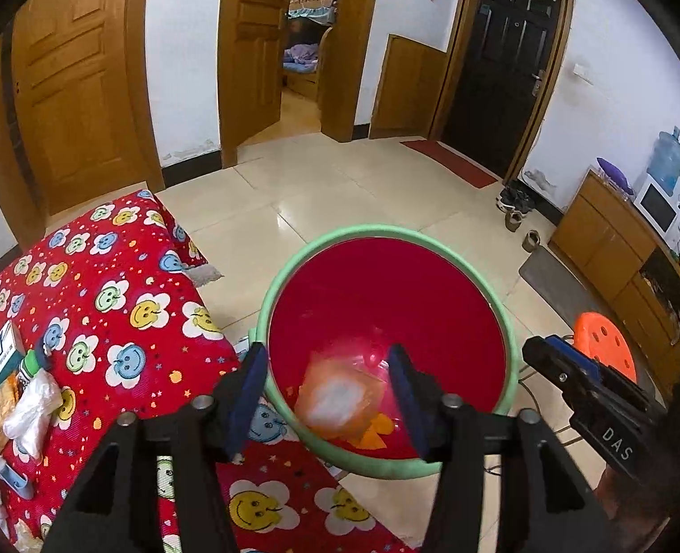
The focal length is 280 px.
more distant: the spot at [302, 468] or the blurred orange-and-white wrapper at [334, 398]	blurred orange-and-white wrapper at [334, 398]
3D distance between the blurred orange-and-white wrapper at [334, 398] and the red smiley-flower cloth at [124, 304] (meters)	0.29
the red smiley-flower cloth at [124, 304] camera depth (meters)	0.17
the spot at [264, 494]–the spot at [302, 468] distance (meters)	0.03
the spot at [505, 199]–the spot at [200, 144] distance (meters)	1.88
